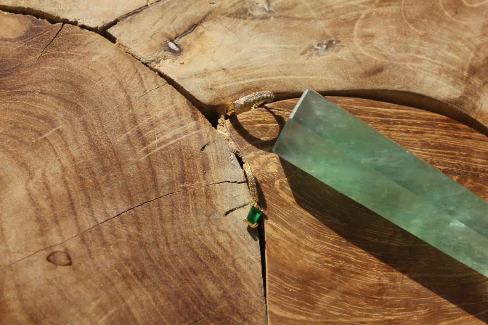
(1) Report the longest visible dimension of the gold setting at 252,192. No need to be exact.
Solution: 2 cm
(2) Guess how far the gold setting at 252,192 is from the lens. No need to be exact.
Solution: 19 cm
